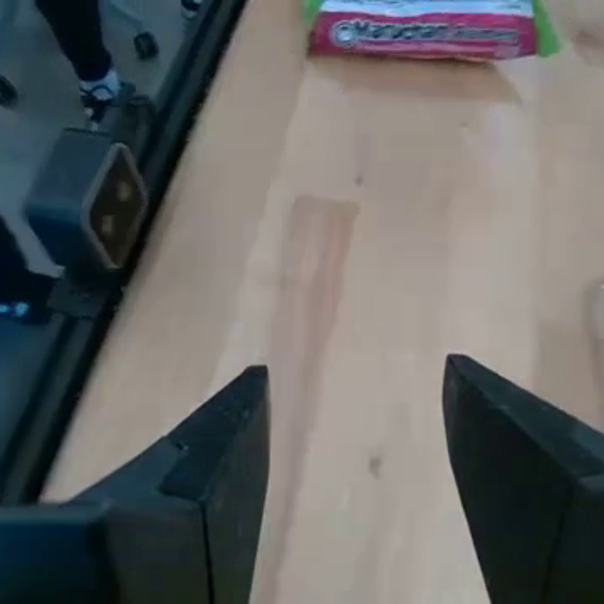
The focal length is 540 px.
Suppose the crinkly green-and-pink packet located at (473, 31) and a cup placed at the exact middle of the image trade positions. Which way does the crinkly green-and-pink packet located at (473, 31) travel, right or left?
left
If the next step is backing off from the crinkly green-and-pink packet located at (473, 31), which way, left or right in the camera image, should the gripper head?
left
